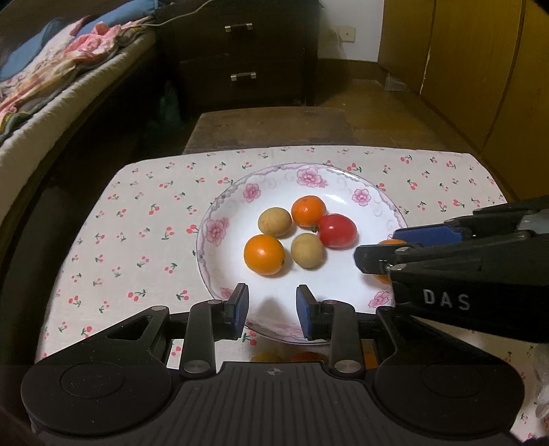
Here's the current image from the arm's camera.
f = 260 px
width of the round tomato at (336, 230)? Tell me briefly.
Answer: Around 3.4 cm, I'd say.
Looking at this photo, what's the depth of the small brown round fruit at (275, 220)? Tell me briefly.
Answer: About 23.4 cm from the camera.
